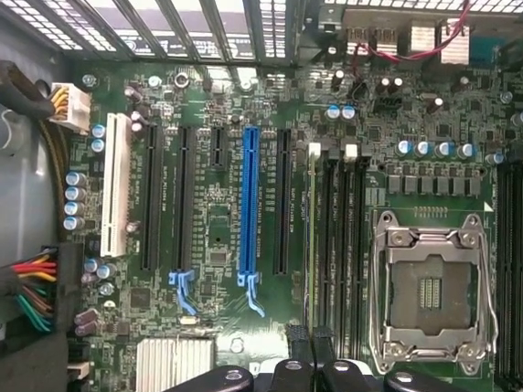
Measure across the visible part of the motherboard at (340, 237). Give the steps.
Physical size ≈ 27.6 cm
Endpoints: (71, 240), (508, 236)
Size in the image = sqrt((508 - 71)^2 + (240 - 236)^2) = 437 px
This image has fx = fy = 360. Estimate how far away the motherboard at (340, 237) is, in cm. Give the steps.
Depth = focal length * physical size / size in the image = 360 * 27.6 / 437 = 22.7 cm
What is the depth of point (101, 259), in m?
0.223
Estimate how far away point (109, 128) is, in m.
0.212
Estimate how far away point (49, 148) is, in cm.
21.5
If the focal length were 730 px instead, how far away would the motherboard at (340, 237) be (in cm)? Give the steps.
Depth = focal length * physical size / size in the image = 730 * 27.6 / 437 = 46.1 cm
